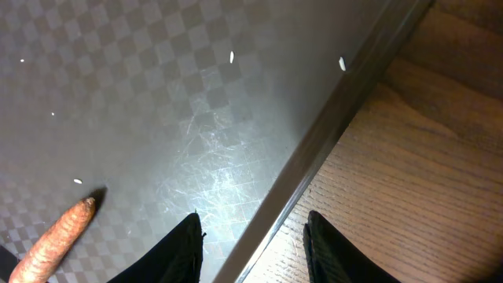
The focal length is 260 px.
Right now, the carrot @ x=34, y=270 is two hundred twenty-three millimetres from the gripper tips.
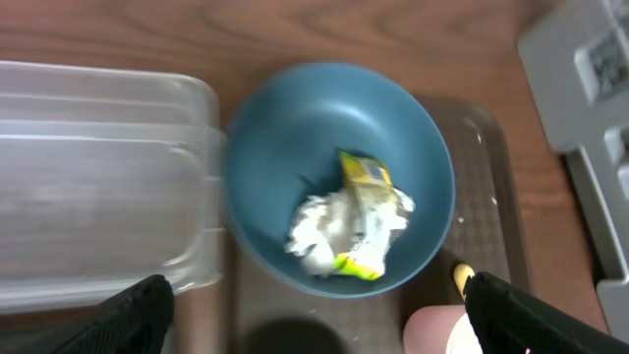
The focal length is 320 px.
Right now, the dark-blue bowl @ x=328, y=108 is two hundred forty-seven millimetres from the gripper tips.
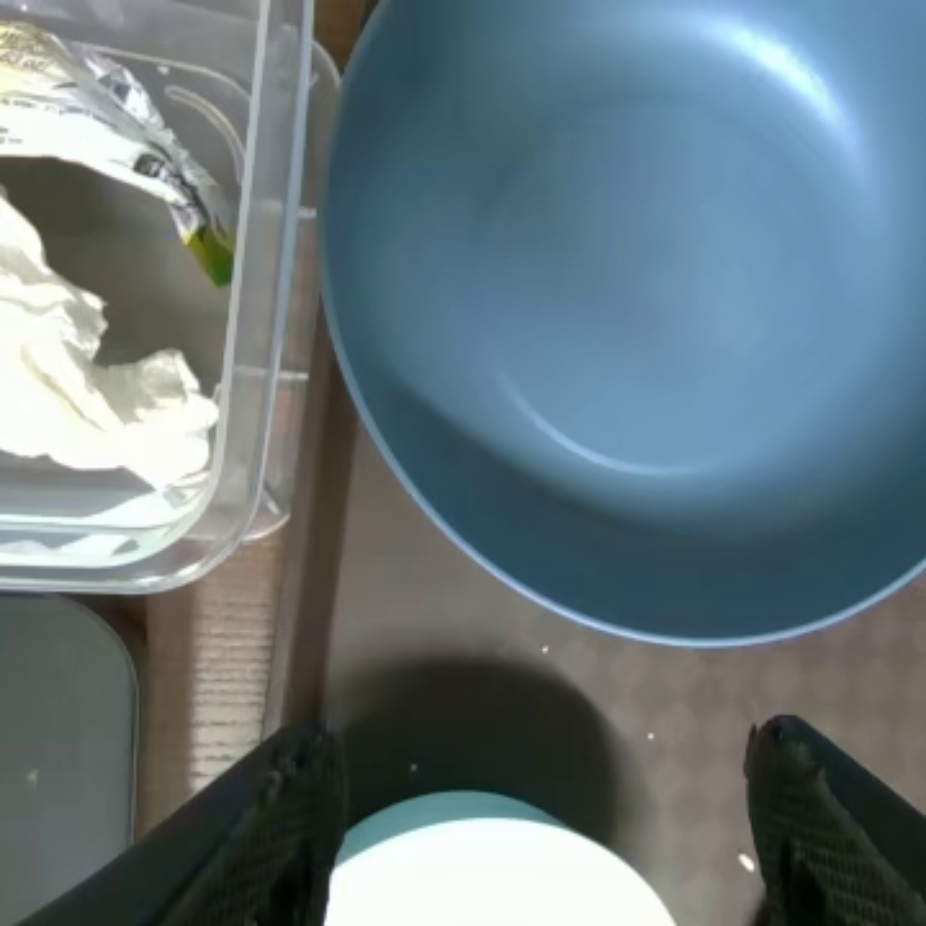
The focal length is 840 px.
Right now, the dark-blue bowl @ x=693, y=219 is two hundred two millimetres from the gripper tips.
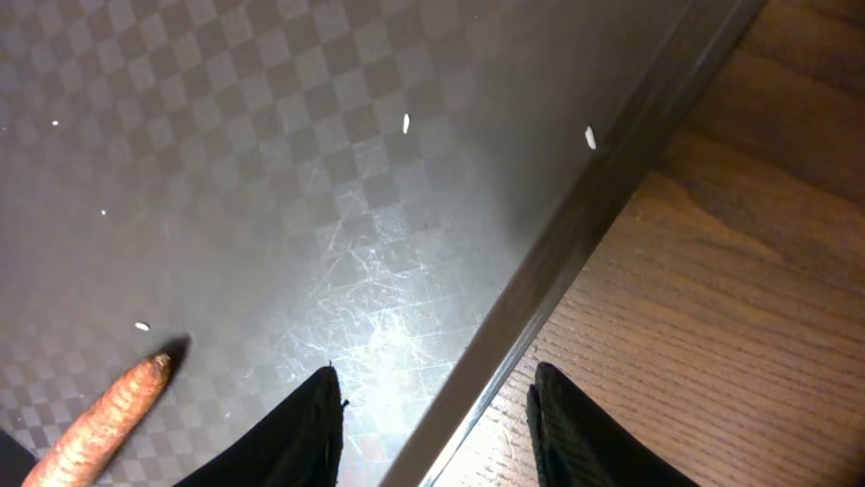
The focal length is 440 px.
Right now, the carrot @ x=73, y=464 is two hundred sixteen millimetres from the gripper tips.
